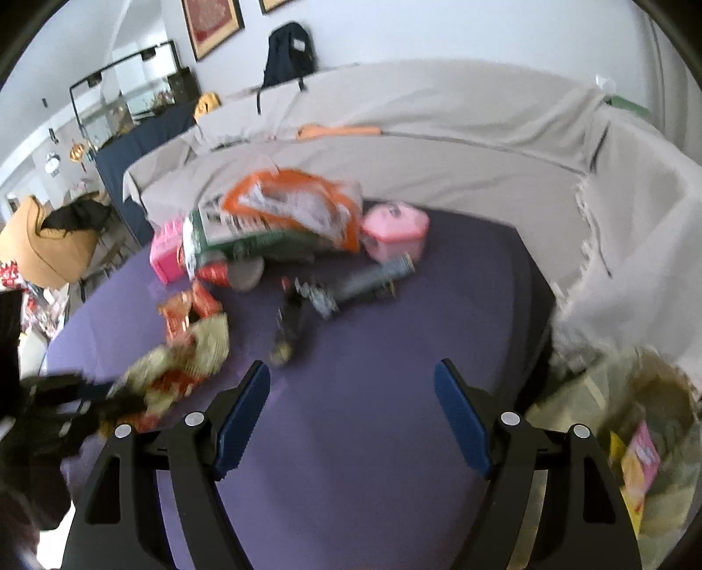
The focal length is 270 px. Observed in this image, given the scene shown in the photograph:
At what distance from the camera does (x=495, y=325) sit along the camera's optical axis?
0.629 feet

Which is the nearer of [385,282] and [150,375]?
[150,375]

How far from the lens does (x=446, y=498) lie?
4.37 inches

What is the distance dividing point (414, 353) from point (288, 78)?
4.372ft

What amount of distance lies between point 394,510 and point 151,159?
2.104 meters

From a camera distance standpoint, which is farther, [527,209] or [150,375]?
[527,209]

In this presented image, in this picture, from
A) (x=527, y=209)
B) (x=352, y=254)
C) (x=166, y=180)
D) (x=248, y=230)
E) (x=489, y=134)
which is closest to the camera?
(x=248, y=230)

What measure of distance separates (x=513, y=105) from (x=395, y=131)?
411 millimetres

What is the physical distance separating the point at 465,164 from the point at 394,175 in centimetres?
17.0

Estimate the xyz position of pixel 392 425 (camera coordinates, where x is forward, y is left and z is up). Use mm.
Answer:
(150, -25, -79)

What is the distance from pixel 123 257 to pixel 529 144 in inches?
95.16

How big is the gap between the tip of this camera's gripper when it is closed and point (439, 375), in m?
0.042

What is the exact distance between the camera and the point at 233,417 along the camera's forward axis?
7.4 cm

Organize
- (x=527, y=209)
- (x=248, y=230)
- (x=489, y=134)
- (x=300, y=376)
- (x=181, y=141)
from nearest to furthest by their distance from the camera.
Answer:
(x=300, y=376), (x=248, y=230), (x=527, y=209), (x=489, y=134), (x=181, y=141)

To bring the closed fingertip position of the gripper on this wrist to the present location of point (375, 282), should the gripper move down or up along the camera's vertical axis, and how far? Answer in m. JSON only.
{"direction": "up", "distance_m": 0.047}

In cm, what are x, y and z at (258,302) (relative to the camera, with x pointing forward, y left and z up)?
(25.0, 9.0, -0.7)

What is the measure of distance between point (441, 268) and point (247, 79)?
1.832 m

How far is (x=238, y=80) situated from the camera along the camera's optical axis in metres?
1.267

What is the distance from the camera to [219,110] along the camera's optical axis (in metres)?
1.259

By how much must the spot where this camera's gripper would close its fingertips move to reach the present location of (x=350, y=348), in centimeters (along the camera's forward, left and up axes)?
(6.8, 0.2, -0.3)

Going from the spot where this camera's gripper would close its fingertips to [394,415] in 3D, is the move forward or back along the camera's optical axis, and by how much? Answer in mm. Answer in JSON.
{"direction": "forward", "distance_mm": 25}

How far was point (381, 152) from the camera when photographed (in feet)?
2.044

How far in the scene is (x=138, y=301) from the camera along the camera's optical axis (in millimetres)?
289

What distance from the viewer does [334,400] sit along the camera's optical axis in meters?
0.168

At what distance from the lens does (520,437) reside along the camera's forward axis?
0.058 meters

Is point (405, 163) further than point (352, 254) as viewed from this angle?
Yes

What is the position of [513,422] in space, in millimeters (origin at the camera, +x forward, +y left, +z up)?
(65, -49, -39)
